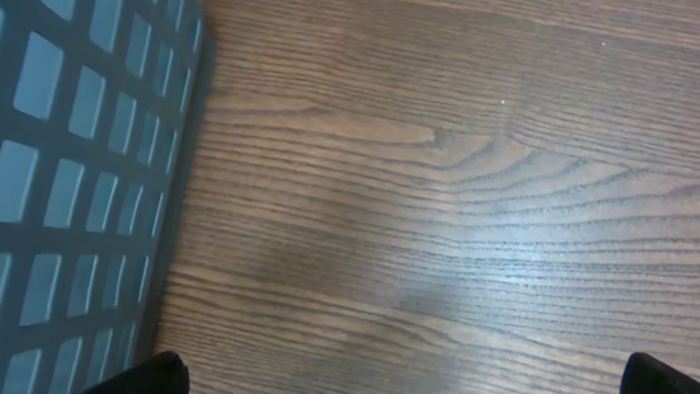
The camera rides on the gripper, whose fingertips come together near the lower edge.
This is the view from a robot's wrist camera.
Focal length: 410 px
In the pointing direction, the distance still to close between the jaws and the grey lattice basket seen at (100, 64) is 4.1 inches.
The lateral move that lines the hand up with the grey lattice basket seen at (100, 64) is 4.7 inches left.
Seen from the wrist camera, the grey lattice basket seen at (100, 64) sits off the gripper axis vertically, at 2.4 inches up.
